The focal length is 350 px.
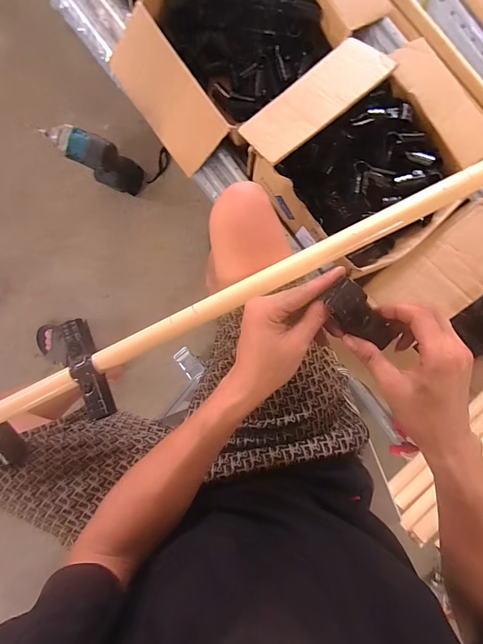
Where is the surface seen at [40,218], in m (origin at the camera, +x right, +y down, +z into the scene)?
(-0.562, -0.288, 0.990)

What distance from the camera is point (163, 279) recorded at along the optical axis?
101.6 cm

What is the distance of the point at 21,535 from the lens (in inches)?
43.23

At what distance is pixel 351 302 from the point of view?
0.328 metres

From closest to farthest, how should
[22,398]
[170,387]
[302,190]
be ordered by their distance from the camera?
[22,398]
[302,190]
[170,387]

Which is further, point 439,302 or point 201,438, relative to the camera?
point 439,302

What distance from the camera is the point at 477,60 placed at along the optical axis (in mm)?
750

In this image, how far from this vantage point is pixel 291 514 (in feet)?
1.197

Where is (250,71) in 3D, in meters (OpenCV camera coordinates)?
(0.019, -0.528, 0.749)

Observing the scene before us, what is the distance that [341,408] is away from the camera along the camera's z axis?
0.504 metres

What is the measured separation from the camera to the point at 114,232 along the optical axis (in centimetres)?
94.9

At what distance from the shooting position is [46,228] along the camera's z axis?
0.992 metres

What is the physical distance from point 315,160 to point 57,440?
0.677m

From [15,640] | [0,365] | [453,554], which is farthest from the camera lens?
[0,365]

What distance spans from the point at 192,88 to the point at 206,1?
186mm

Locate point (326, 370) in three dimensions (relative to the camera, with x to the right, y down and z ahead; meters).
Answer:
(0.113, 0.065, 0.472)

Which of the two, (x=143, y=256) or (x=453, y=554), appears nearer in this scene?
(x=453, y=554)

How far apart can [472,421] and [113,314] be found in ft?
2.927

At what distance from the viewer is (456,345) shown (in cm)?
29.9

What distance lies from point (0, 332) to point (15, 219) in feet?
1.080

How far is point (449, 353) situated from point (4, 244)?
44.27 inches

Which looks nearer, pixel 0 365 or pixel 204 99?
pixel 204 99

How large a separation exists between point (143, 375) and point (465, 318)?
78.9cm
